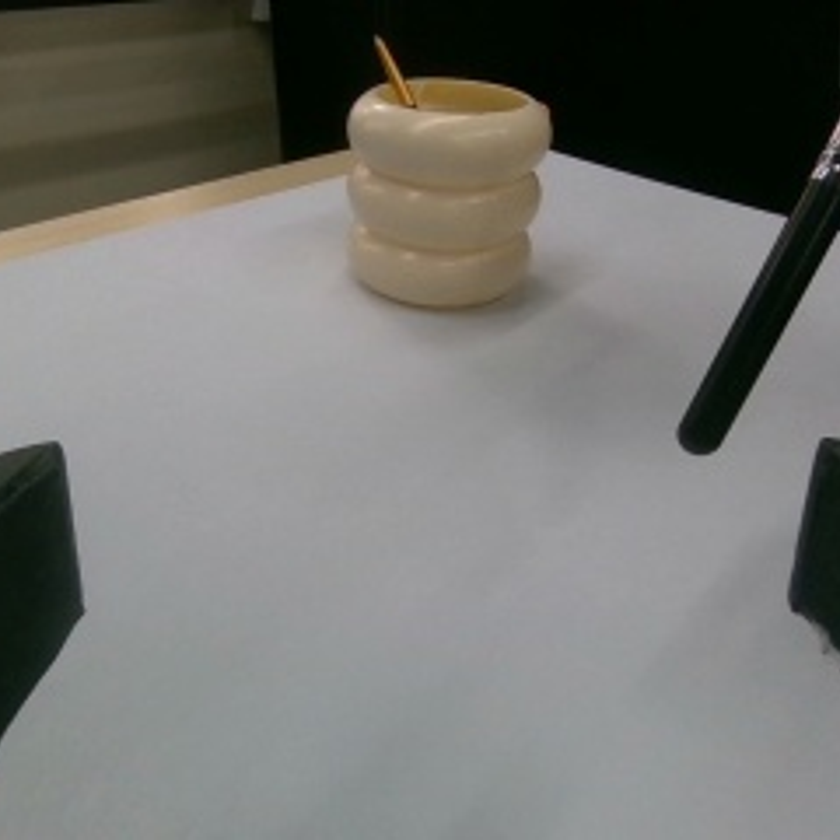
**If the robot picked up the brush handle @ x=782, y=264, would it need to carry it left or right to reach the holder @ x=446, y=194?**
Left

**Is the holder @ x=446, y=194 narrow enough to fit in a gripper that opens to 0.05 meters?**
No

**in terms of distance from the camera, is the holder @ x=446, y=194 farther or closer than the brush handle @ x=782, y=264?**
Farther

